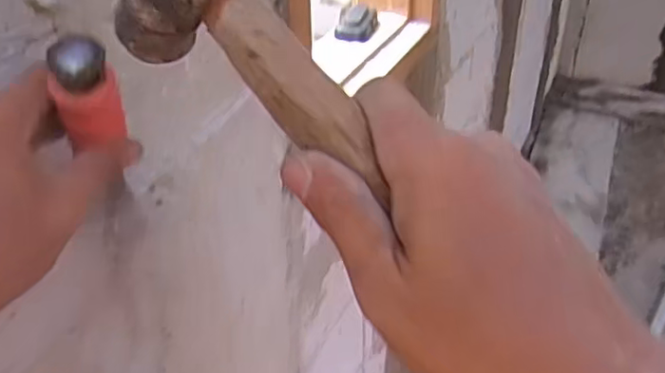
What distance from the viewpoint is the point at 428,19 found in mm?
1003

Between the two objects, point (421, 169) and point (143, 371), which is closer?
point (421, 169)

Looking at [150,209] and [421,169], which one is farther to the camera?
[150,209]

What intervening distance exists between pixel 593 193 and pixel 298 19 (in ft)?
6.57

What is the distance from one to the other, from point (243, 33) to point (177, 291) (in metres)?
0.37

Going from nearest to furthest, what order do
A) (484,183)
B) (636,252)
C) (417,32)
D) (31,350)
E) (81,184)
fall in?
(484,183) < (81,184) < (31,350) < (417,32) < (636,252)

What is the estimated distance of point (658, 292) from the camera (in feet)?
6.71

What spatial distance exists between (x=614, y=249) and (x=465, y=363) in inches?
87.26

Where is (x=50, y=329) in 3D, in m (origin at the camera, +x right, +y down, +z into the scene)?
(-0.194, 0.099, 0.441)

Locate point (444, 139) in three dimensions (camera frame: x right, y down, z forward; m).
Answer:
(0.035, -0.015, 0.207)

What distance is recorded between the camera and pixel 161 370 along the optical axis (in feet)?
1.86

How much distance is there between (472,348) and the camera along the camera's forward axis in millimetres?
190

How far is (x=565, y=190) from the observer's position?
7.794 ft

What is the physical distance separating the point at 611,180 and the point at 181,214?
2.23 metres

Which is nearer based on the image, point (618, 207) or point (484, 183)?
point (484, 183)

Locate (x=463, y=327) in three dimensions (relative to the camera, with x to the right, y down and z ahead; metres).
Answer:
(0.038, 0.041, 0.190)

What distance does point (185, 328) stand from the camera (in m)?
0.58

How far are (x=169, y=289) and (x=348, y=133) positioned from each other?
36.3 cm

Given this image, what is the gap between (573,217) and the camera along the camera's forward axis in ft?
7.64

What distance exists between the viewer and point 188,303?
56.9 cm

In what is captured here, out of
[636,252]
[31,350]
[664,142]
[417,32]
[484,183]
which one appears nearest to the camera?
[484,183]

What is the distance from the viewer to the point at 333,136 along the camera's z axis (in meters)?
0.23

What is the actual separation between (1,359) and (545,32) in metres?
2.31
